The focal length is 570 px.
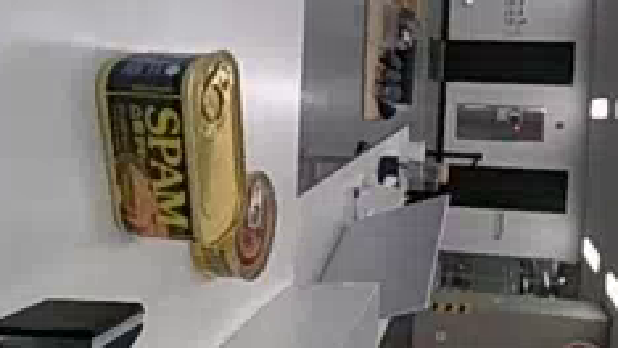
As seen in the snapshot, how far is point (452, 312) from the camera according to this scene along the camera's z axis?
24.550 ft

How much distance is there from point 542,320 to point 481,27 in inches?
186.53

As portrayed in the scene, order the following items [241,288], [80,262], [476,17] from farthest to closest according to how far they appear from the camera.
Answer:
[476,17], [241,288], [80,262]

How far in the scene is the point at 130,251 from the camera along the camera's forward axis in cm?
33.5

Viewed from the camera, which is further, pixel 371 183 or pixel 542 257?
pixel 542 257

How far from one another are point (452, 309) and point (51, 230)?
302.93 inches

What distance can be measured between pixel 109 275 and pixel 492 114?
9560 millimetres

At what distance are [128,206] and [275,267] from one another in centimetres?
25.3

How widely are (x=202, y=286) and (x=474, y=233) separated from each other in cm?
973.3

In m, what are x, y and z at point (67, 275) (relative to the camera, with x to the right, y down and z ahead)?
(-0.110, 0.047, 0.290)

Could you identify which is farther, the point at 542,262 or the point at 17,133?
the point at 542,262

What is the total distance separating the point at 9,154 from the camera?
0.25 m

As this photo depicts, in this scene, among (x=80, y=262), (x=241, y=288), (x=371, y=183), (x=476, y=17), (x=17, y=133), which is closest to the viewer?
(x=17, y=133)

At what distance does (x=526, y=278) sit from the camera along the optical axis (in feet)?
30.87

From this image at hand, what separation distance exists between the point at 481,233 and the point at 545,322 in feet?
8.27

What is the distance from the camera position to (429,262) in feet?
3.10

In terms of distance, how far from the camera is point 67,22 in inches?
10.75

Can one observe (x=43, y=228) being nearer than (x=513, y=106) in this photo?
Yes

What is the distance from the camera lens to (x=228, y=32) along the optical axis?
42.1 cm

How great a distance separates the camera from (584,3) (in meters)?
8.49

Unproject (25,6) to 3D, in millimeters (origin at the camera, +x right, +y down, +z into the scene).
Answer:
(-115, -70, 251)

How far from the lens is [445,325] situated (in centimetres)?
750.9

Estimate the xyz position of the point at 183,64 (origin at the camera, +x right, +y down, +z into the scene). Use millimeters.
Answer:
(-59, -54, 286)
